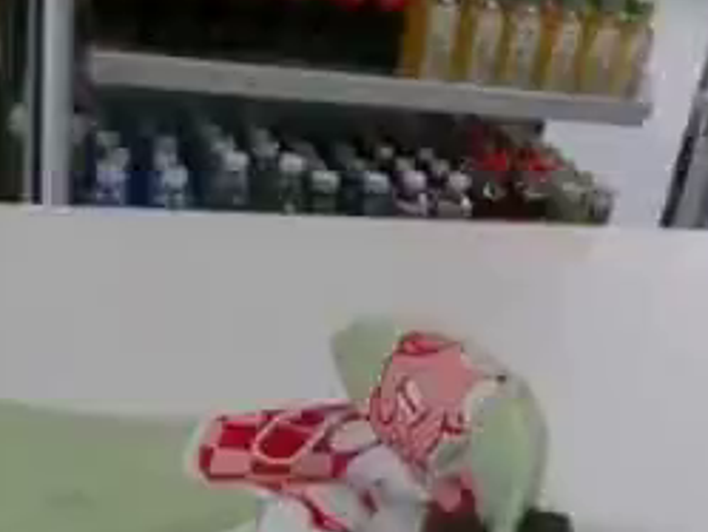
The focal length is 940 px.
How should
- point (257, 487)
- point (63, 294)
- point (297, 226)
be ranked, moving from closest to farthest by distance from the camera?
point (257, 487) → point (63, 294) → point (297, 226)

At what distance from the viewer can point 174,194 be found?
1290 millimetres

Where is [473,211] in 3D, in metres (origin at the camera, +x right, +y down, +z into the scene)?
(0.193, -0.085, 1.494)

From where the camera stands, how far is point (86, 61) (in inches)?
45.73

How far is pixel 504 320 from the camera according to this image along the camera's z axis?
490 millimetres

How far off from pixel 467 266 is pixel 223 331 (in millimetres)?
183

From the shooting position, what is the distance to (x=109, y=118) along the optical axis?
1.419 metres

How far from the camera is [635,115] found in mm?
1517

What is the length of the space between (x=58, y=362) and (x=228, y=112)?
1.146 metres

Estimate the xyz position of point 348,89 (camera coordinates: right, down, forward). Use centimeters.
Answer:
(-0.5, -24.0, 130.1)

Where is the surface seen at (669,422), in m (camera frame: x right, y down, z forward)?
(0.145, 0.072, 0.416)

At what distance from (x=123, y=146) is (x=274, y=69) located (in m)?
0.275

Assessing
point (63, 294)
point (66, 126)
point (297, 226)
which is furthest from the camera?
point (66, 126)

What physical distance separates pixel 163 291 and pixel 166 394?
0.092 metres

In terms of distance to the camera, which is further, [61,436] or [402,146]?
[402,146]

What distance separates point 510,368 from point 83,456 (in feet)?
0.664

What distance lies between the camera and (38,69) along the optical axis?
110.4 centimetres

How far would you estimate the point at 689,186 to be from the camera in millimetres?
1427

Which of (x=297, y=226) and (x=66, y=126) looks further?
(x=66, y=126)

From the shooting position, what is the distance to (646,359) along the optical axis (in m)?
0.475

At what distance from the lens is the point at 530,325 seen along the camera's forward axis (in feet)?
1.615

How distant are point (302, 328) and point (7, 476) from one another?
0.539 feet
